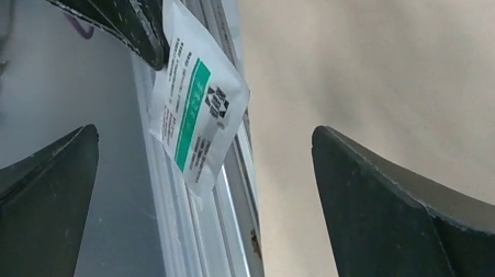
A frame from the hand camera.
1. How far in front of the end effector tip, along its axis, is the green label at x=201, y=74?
1.4 cm
